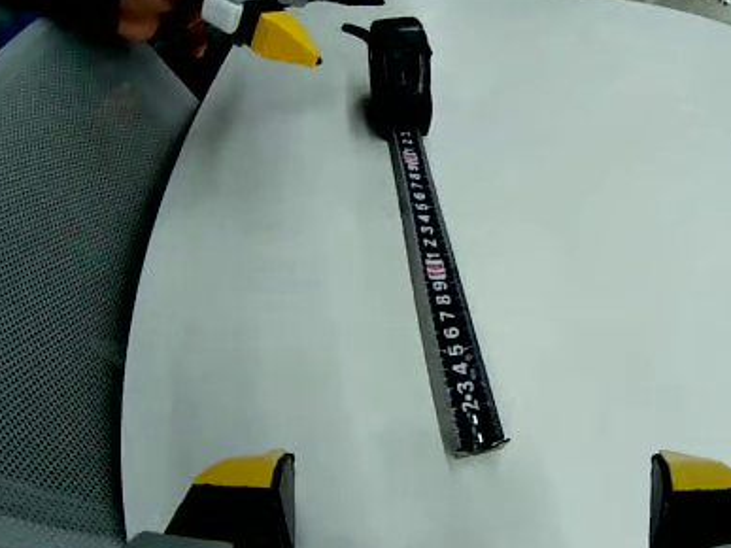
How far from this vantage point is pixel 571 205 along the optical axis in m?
0.25

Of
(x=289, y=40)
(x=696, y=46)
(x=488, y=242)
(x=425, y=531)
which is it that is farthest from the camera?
(x=696, y=46)

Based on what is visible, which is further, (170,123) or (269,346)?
(170,123)

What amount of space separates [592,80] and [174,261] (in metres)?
0.43

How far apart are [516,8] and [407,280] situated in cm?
49.2

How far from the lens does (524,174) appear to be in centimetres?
27.0

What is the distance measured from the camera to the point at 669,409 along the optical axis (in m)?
0.16

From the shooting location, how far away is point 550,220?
24.4 cm

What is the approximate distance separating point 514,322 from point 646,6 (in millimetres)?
760

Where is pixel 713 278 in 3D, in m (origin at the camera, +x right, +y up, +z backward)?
(0.234, -0.004, -0.198)

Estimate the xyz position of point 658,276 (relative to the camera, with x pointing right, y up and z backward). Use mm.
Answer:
(186, -2, -208)

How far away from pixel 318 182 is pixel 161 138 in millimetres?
212

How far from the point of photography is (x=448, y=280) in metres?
0.22

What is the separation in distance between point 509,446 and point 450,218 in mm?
148

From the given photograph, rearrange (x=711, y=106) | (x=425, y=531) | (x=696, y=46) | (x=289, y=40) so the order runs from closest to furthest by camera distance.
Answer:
(x=425, y=531), (x=289, y=40), (x=711, y=106), (x=696, y=46)

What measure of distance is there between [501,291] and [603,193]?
0.12 m

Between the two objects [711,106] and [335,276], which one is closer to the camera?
[335,276]

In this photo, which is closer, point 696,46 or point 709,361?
point 709,361

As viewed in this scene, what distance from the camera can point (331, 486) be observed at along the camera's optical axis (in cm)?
17.8

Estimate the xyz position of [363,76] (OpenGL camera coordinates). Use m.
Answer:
(-0.010, 0.200, -0.375)

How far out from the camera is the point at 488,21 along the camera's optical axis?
43.6 cm

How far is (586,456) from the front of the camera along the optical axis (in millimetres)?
163

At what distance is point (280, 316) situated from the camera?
235 mm
